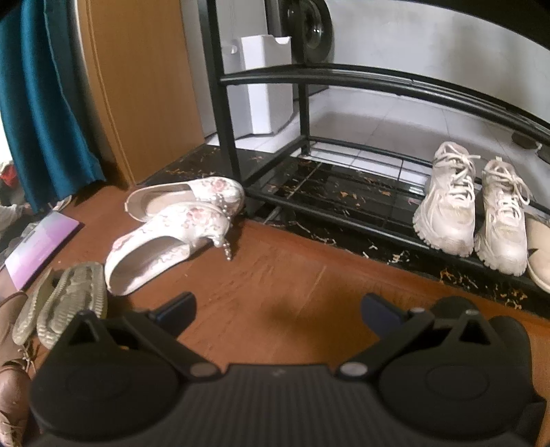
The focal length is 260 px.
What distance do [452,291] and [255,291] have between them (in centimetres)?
29.6

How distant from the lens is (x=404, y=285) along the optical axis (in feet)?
1.083

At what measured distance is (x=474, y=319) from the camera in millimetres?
72

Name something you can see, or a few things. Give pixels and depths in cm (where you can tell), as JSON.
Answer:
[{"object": "black shoe rack", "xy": [328, 215], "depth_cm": 38.4}, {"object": "teal curtain", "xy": [41, 103]}, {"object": "purple sheet", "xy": [38, 248]}]

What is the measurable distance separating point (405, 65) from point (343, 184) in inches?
48.68

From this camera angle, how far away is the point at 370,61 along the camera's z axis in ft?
4.054

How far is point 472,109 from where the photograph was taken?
18.3cm

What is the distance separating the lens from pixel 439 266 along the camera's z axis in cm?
34.6

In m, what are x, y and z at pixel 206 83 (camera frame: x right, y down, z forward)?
(-0.230, -0.495, 0.709)

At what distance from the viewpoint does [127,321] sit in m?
0.079

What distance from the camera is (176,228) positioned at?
1.192 feet

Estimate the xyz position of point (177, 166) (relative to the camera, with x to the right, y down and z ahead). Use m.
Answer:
(-0.293, -0.200, 0.696)

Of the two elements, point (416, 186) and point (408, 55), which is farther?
point (408, 55)

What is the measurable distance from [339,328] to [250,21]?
109.9 cm

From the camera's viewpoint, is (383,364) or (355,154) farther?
(355,154)

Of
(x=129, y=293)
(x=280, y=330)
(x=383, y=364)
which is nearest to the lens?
(x=383, y=364)

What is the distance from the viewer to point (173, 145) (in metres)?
0.696

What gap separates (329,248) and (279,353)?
18.8 centimetres
